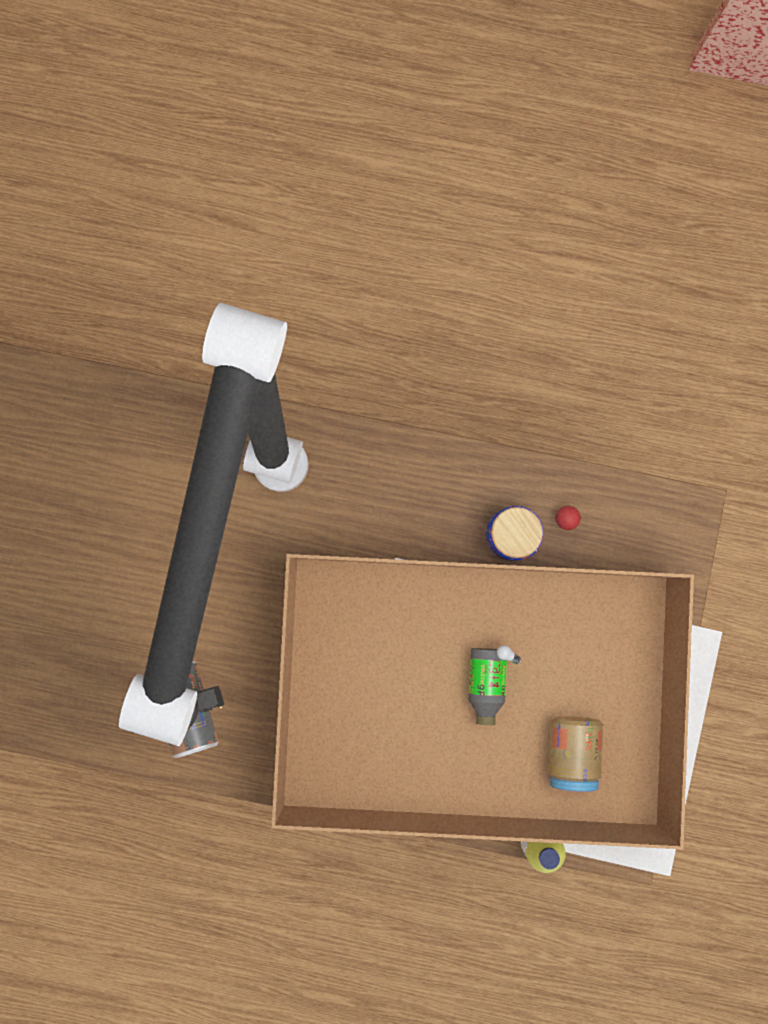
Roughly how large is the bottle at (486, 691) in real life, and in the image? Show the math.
True size: about 11.8 cm
Edge pixels: (485, 724), (489, 649)
Apparent size = sqrt((489 - 485)^2 + (724 - 649)^2) = 75 px
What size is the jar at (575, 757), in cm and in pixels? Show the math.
True size: about 11.1 cm
Edge pixels: (574, 790), (577, 717)
Apparent size = sqrt((577 - 574)^2 + (790 - 717)^2) = 73 px
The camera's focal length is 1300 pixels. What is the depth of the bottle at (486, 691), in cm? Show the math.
Distance = focal length * true size / apparent size = 1300 * 11.8 / 75 = 204.5 cm
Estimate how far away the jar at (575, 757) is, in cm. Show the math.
Distance = focal length * true size / apparent size = 1300 * 11.1 / 73 = 197.7 cm
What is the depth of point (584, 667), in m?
2.07
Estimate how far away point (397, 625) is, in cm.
207.9
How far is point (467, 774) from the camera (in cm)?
206.6
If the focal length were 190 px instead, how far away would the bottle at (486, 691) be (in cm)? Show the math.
Distance = focal length * true size / apparent size = 190 * 11.8 / 75 = 29.9 cm
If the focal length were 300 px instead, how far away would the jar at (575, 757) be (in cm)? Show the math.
Distance = focal length * true size / apparent size = 300 * 11.1 / 73 = 45.6 cm
